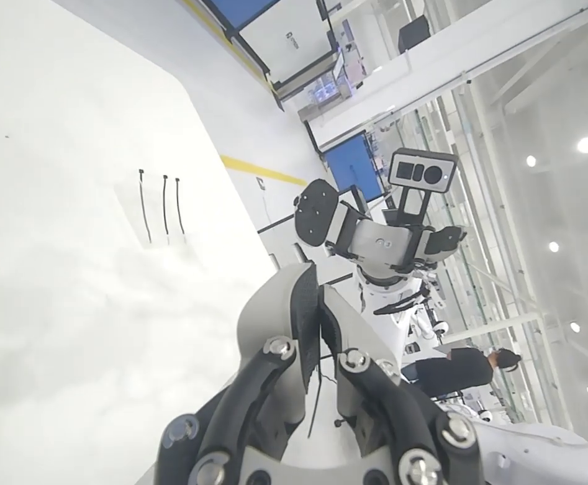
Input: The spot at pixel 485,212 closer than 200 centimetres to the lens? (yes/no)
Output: no
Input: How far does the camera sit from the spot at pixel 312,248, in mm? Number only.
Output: 1253
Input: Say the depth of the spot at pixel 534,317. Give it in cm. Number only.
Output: 384.1
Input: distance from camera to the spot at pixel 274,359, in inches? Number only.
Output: 3.3
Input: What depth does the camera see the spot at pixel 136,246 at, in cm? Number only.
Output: 39.3
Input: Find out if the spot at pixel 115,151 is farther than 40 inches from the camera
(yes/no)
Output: no
